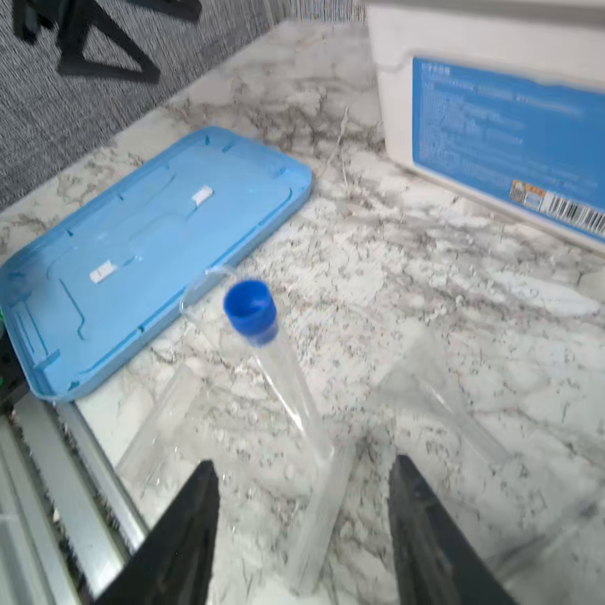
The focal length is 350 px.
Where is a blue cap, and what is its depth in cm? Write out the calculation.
Position in the image: (250, 308)
Edges: (241, 282), (262, 344)
Size in the image = √((262 − 241)² + (344 − 282)²) = 65 px
True size ≈ 2.0 cm
Depth = focal length × true size / size in the image = 350 × 2.0 / 65 = 10.8 cm
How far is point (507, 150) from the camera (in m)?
0.27
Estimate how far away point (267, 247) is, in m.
0.36
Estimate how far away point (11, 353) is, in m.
0.34
